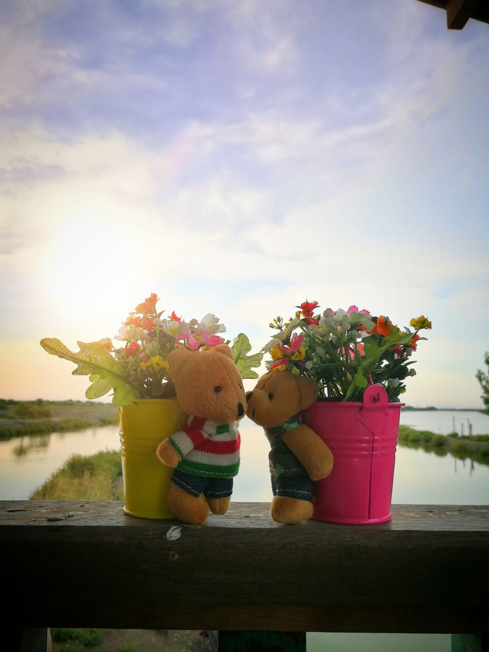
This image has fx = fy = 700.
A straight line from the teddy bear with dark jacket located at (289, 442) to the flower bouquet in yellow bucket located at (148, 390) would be eleven centimetres long.
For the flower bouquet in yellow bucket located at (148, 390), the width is fifteen centimetres.
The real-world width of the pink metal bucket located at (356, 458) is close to seven centimetres.
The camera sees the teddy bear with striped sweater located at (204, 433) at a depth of forty-six centimetres.
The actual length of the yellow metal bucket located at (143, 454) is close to eight centimetres.
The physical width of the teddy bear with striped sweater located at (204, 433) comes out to five centimetres.
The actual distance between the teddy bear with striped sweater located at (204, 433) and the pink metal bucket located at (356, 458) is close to ten centimetres.
